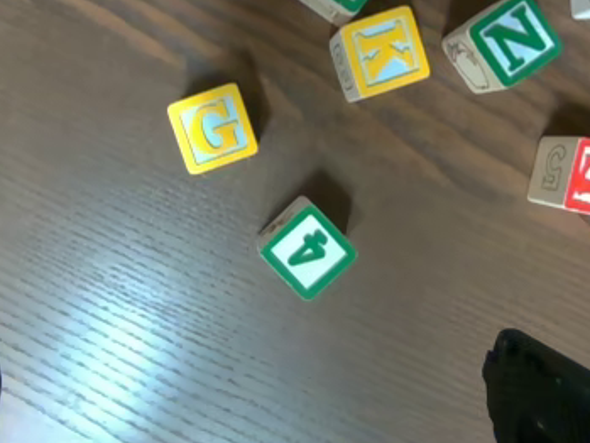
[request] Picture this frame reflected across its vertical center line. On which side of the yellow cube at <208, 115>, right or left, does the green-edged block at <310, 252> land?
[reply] Left
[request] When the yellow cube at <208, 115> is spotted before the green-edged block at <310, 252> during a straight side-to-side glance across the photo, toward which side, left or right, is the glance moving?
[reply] Right
